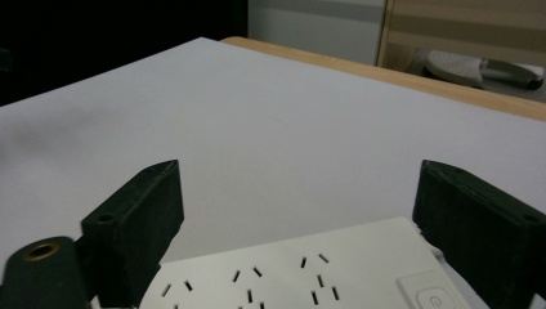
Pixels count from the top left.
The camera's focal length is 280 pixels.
The spot at pixel (417,28) lies at roughly 128 centimeters from the camera.
The spot at pixel (76,216) lies at roughly 26 centimeters from the camera.
The spot at pixel (97,80) lies at roughly 50 centimeters from the camera.
